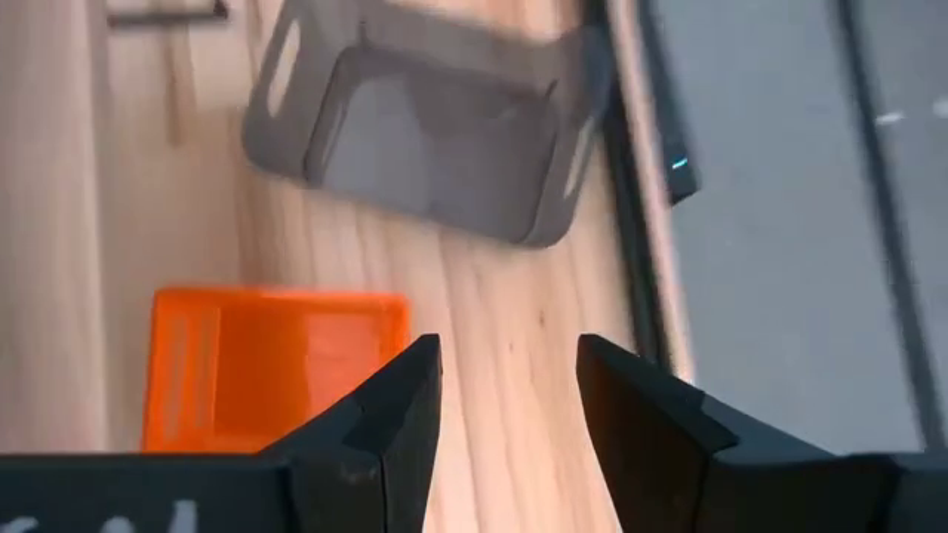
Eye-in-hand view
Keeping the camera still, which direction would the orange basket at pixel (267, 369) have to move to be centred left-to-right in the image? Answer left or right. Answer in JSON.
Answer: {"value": "right"}
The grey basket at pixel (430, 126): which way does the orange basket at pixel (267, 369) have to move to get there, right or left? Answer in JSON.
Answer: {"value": "right"}
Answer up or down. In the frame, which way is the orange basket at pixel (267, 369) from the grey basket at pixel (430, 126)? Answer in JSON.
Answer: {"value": "down"}
